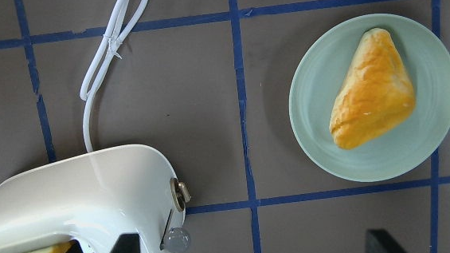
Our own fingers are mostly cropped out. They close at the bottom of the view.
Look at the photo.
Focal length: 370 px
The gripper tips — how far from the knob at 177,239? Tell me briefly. Roughly 18.8cm.
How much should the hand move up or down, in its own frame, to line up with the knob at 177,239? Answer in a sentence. It's 7.7cm down.
